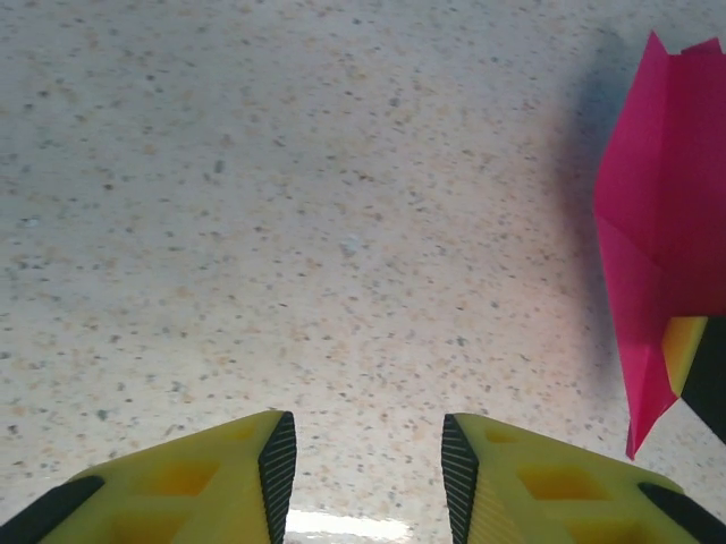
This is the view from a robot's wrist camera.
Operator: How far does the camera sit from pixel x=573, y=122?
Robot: Close to 24.1 centimeters.
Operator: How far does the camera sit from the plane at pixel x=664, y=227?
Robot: Close to 21.0 centimeters.
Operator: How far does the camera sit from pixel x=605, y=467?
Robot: Close to 6.5 centimeters.
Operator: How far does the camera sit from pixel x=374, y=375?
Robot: Close to 20.2 centimeters.
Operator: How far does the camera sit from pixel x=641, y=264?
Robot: Close to 21.1 centimeters.
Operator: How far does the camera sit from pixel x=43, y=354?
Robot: Close to 15.9 centimeters.
